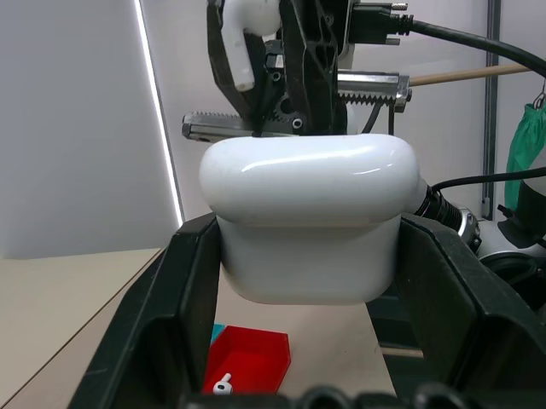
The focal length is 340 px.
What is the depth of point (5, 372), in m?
0.385
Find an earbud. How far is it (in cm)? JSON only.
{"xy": [243, 43], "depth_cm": 11.8}
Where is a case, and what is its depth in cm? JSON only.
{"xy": [307, 221], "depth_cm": 7.9}
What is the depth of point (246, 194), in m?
0.076
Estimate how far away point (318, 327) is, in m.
0.385
